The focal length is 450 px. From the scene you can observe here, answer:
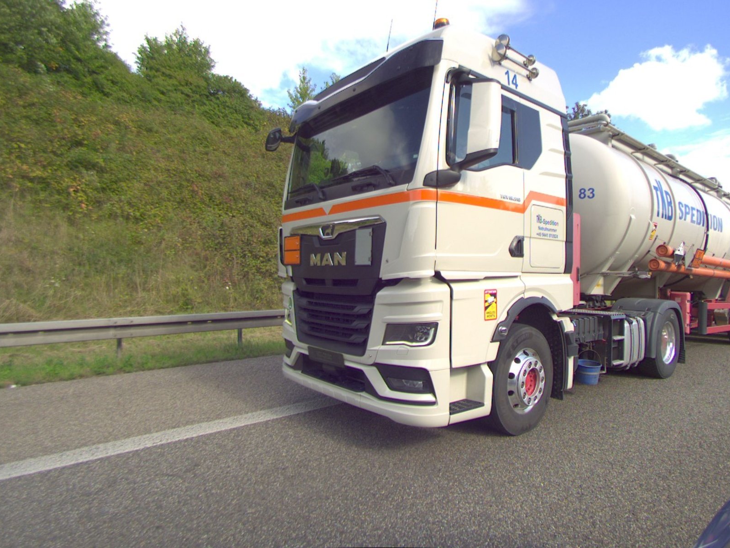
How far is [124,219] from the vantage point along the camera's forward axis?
14167 millimetres

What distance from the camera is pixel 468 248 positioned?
361 cm

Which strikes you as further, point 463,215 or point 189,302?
point 189,302

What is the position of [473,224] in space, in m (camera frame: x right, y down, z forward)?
(0.88, -0.39, 3.62)

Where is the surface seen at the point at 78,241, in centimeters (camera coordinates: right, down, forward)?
(-747, -83, 1220)

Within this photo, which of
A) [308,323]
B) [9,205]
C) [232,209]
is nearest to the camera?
[308,323]

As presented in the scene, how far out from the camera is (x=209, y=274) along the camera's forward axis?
12601 mm

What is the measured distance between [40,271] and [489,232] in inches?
428

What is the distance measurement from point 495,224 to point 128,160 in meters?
15.8

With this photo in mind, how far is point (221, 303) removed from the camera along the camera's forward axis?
1206cm

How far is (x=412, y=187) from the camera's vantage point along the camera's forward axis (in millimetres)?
3504

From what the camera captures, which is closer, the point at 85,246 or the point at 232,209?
the point at 85,246

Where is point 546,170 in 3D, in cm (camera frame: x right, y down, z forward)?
(177, -97, 431)

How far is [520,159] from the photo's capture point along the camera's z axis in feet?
12.8

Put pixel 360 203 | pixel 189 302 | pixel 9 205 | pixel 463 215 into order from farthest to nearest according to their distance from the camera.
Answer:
pixel 9 205
pixel 189 302
pixel 360 203
pixel 463 215

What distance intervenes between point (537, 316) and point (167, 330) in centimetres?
577

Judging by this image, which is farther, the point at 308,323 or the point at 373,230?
the point at 308,323

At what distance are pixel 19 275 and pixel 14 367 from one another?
9.88 feet

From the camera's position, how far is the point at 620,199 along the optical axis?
581 cm

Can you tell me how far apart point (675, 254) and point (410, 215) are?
17.3ft

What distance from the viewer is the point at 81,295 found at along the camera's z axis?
10387 millimetres

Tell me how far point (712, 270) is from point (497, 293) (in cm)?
650

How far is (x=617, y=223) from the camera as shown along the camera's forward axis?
5.87 metres
